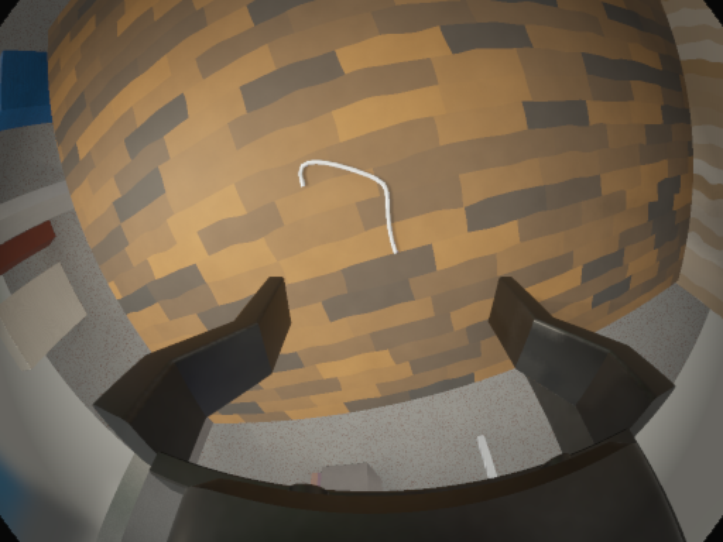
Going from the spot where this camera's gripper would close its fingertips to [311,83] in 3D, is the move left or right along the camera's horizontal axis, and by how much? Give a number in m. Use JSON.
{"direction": "left", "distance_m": 0.071}

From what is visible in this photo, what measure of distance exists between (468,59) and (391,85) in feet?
0.352

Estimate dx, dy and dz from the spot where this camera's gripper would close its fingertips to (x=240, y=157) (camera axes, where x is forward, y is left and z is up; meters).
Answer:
(0.202, 0.165, 0.156)

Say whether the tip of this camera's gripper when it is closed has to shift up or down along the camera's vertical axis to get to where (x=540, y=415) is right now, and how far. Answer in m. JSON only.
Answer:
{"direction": "down", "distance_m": 1.247}

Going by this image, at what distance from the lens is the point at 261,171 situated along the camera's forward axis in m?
0.310

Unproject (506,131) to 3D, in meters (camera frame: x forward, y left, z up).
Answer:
(0.285, -0.188, 0.180)

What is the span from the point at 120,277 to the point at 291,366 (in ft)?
1.238

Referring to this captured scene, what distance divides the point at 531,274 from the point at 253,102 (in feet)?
1.537

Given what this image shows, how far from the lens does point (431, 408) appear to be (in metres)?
1.595

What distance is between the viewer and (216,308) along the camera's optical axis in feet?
1.307

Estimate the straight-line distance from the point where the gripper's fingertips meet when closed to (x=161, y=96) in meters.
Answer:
0.419

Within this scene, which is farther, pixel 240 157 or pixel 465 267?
pixel 465 267

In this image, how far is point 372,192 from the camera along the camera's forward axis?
0.324 metres

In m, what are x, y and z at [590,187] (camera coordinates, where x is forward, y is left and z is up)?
(0.309, -0.365, 0.134)

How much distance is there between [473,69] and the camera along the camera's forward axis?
252 mm

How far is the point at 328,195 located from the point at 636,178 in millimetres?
550

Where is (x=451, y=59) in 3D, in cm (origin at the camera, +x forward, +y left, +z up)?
(24.8, -10.9, 25.7)

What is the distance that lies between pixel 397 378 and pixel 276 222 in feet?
1.111

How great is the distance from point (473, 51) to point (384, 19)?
0.117 meters

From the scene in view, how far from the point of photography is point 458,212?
335 mm

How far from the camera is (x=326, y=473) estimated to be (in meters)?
1.920

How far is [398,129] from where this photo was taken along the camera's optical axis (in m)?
0.290

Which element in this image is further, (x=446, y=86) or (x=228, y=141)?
(x=228, y=141)

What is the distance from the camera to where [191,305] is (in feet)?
1.302

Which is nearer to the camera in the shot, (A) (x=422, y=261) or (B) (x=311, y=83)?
(B) (x=311, y=83)
